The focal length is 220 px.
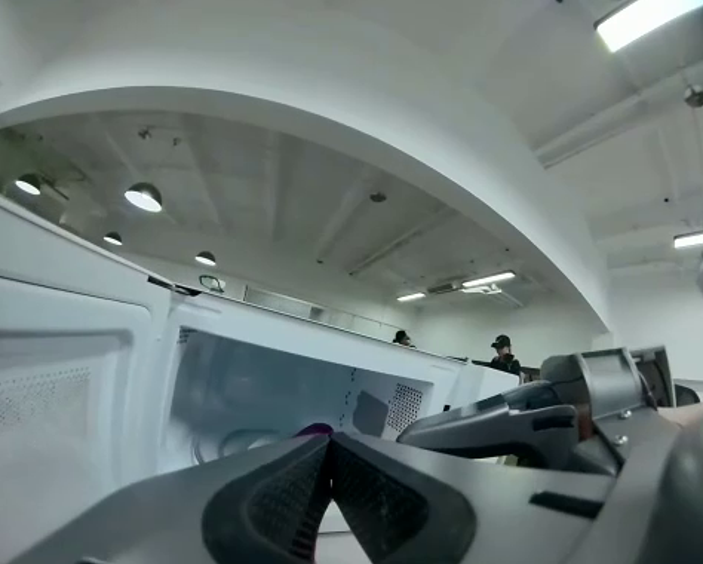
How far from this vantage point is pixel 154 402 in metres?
0.12

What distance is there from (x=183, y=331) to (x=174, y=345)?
0.054ft

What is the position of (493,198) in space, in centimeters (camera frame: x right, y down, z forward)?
(104.1, -63.8, 153.3)

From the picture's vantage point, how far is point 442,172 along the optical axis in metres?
1.36

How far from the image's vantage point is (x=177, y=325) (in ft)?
0.50

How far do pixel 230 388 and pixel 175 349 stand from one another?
0.932 feet

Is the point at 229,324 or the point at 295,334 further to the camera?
the point at 295,334

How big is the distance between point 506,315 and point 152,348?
5672 mm

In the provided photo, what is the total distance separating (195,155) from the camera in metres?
2.68

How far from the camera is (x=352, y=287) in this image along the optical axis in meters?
5.48

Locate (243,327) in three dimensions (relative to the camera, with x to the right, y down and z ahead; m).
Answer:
(-0.091, 0.037, 0.174)

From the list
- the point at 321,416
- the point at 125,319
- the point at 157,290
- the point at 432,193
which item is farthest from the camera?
the point at 432,193

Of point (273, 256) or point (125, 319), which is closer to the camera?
point (125, 319)

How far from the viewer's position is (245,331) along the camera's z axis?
17.4cm

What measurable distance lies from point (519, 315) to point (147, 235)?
841.2cm

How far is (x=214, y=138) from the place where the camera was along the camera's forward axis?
8.096ft

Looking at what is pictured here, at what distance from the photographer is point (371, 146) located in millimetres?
1275

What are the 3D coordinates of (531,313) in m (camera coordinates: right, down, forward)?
(3.733, 0.520, 4.031)

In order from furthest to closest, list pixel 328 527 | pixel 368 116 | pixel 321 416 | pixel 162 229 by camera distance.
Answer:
1. pixel 162 229
2. pixel 368 116
3. pixel 321 416
4. pixel 328 527

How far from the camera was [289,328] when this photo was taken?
189 mm

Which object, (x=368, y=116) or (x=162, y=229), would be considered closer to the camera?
(x=368, y=116)

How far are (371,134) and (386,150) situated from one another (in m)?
0.13

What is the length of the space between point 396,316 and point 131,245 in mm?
6717
